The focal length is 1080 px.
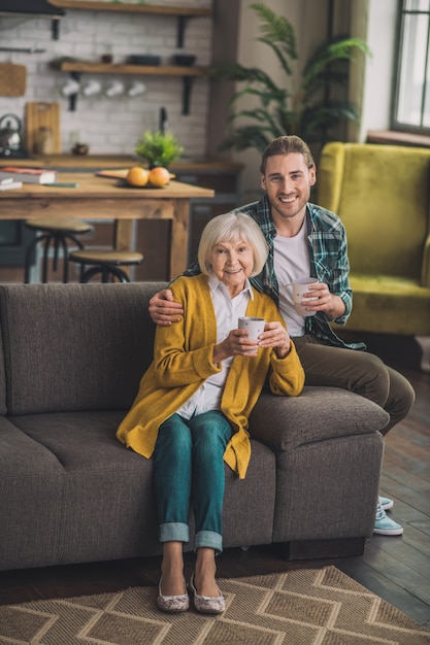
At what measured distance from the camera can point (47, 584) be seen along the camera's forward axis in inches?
114

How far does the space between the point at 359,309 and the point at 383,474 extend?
1629 millimetres

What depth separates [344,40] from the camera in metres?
6.41

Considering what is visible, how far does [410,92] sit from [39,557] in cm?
468

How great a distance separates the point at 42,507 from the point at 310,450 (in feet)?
2.57

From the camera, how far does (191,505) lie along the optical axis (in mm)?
2920

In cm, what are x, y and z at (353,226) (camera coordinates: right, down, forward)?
(75, -52, 580)

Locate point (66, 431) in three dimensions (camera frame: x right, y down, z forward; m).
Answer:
(-0.43, 0.32, 3.13)

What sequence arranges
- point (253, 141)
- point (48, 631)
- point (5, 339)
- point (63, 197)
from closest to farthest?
point (48, 631) → point (5, 339) → point (63, 197) → point (253, 141)

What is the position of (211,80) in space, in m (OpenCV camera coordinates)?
(-0.02, -1.70, 7.54)

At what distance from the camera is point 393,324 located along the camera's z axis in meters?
5.46

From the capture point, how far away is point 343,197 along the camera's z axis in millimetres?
5844

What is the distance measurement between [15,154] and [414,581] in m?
4.43

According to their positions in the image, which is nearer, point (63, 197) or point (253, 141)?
point (63, 197)

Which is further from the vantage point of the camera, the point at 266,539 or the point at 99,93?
the point at 99,93

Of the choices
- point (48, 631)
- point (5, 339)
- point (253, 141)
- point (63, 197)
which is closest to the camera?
point (48, 631)

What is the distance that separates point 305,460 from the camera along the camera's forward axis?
3.07 meters

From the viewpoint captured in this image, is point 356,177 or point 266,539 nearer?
point 266,539

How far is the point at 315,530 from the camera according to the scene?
3135 millimetres

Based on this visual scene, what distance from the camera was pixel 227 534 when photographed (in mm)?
3023

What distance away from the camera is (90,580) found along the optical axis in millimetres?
2941

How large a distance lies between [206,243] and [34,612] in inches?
43.8

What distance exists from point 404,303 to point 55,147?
285 centimetres
